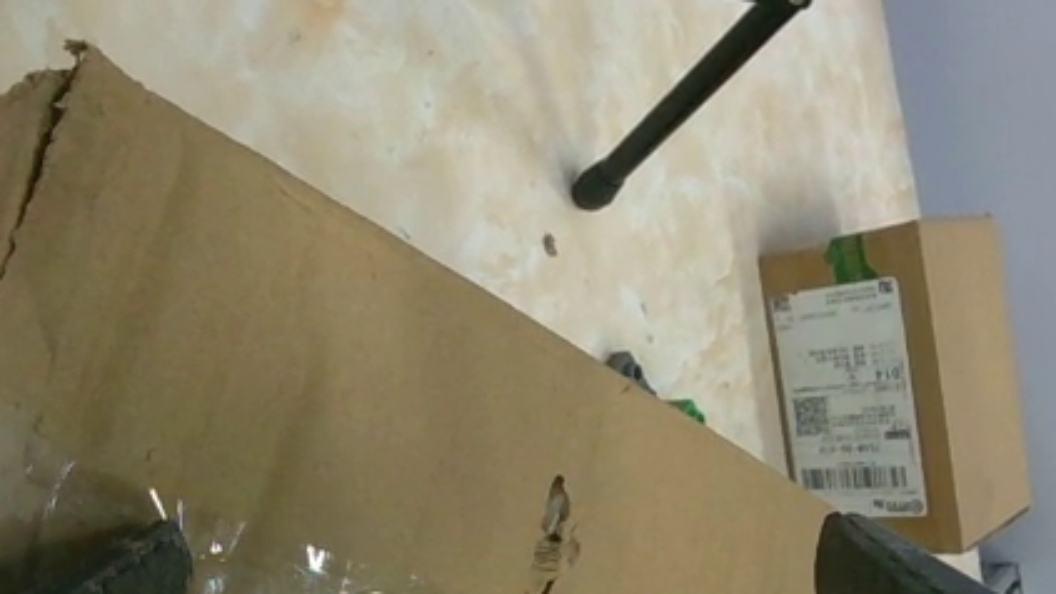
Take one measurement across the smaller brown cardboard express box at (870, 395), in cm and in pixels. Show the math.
Real size: about 14.1 cm
Endpoints: (783, 409), (1017, 374)
Apparent size = sqrt((1017 - 783)^2 + (409 - 374)^2) = 237 px
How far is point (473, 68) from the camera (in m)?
0.459
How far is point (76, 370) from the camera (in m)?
0.132
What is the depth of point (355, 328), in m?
0.164
